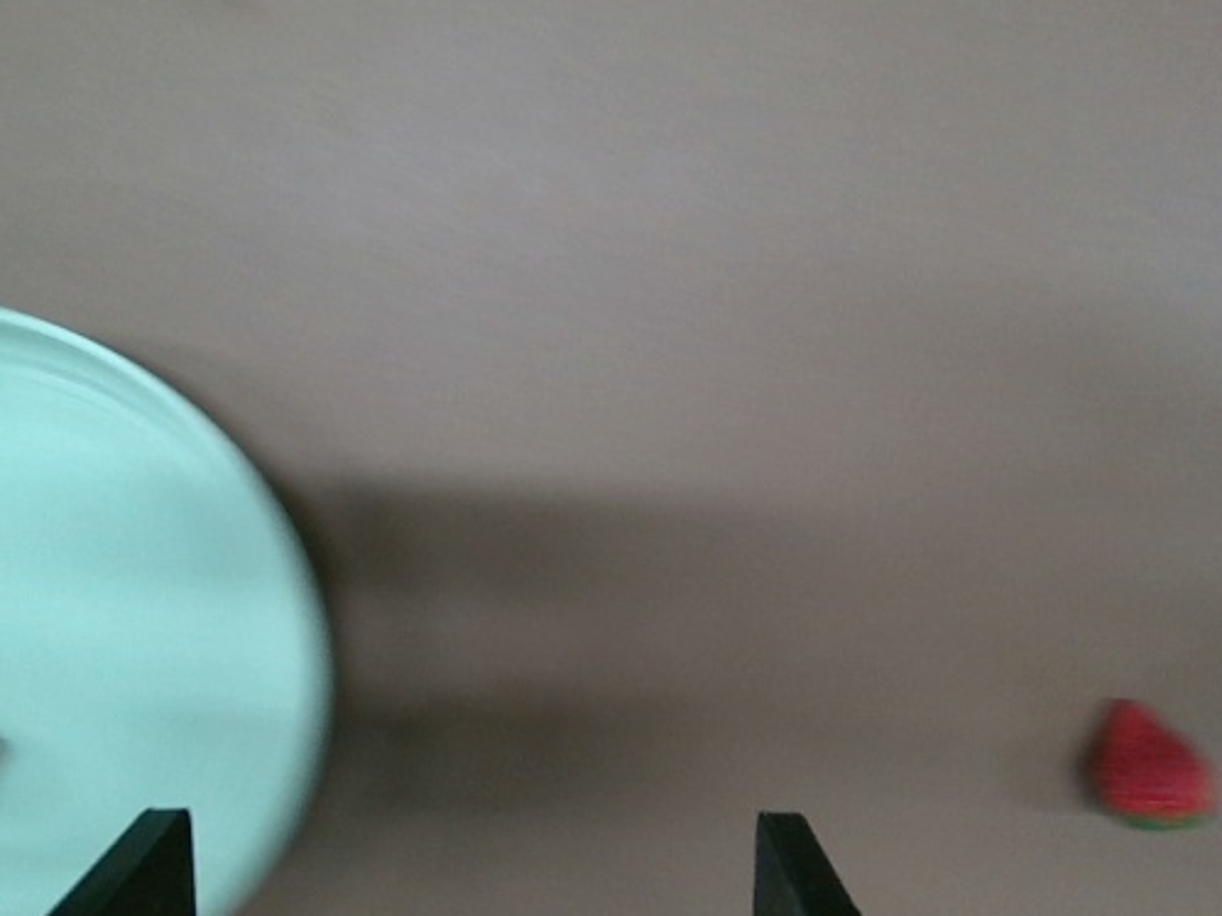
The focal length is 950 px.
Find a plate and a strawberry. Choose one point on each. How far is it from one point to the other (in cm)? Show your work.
Plate: at (13, 562), depth ≈ 27.2 cm
Strawberry: at (1149, 760), depth ≈ 29.0 cm
Offset in the image plane ≈ 34.6 cm
Depth offset = 29.0 − 27.2 = 1.8 cm
Total distance = √(offset in the image plane² + depth offset²) = √(34.6² + 1.8²) = 34.6 cm
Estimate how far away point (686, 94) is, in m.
0.270
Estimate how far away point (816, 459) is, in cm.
28.7
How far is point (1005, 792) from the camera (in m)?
0.306
